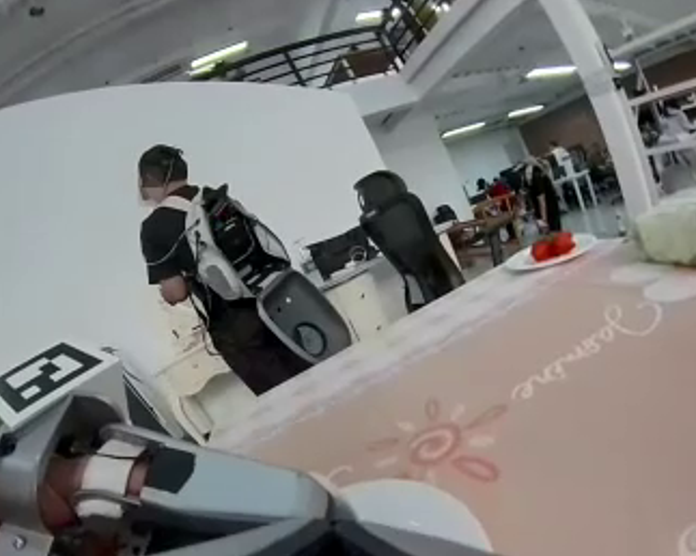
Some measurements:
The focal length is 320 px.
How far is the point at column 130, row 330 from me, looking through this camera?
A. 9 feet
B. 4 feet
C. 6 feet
C.
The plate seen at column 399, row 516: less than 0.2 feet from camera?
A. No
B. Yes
A.
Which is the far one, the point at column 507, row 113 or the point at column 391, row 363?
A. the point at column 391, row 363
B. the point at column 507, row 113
B.
